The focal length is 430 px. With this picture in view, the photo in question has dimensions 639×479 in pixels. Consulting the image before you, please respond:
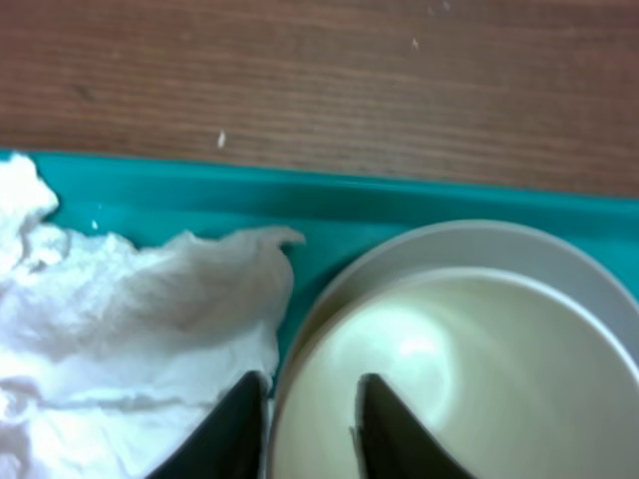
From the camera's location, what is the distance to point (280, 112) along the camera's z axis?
0.592ft

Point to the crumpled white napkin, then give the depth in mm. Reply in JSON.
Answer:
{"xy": [63, 319], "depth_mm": 135}

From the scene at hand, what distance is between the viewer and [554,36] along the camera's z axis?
0.619ft

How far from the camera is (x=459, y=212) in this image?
172 mm

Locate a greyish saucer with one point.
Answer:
[473,238]

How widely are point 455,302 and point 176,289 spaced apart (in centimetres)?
8.9

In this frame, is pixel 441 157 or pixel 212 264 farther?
pixel 441 157

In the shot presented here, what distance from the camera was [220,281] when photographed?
0.14 m

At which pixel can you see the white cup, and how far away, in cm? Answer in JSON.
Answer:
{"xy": [489, 386], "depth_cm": 14.6}

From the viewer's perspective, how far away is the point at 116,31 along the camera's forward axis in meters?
0.18

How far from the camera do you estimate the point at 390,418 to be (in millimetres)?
71

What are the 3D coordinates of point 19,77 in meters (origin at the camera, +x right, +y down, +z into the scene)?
(-0.126, -0.068, 0.176)

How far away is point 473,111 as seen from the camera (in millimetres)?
185

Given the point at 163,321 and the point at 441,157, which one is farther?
the point at 441,157

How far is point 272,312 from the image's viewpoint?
0.14 metres

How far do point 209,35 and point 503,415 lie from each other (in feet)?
0.61

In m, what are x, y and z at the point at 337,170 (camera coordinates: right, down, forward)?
(0.007, -0.028, 0.180)

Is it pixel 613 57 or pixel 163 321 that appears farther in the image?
pixel 613 57

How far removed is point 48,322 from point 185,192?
0.210 feet

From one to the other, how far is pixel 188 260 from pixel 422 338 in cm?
8.4
